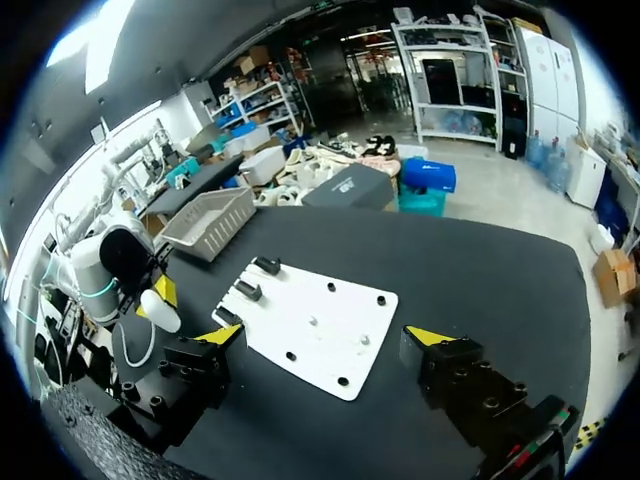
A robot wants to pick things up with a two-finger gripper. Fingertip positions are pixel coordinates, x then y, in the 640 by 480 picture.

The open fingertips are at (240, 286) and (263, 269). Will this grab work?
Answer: No

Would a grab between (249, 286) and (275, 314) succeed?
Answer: No

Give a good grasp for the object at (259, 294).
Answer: [[238, 303], [262, 284]]

